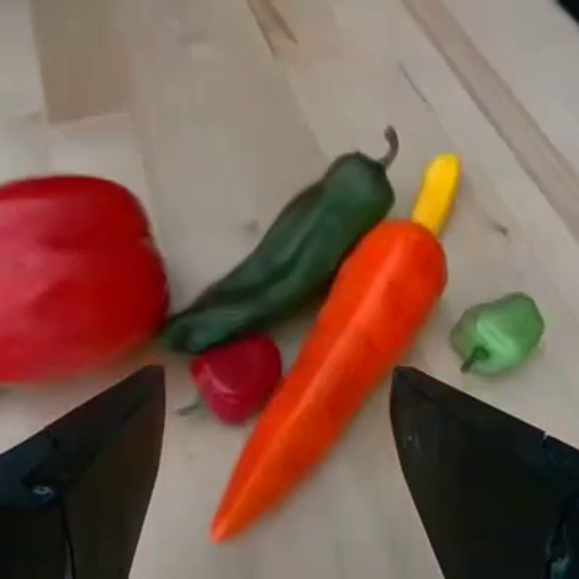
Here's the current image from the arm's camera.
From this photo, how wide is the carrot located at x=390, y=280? Close to 0.031 m.
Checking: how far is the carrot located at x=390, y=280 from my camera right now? The camera is 0.197 m from the carrot located at x=390, y=280.
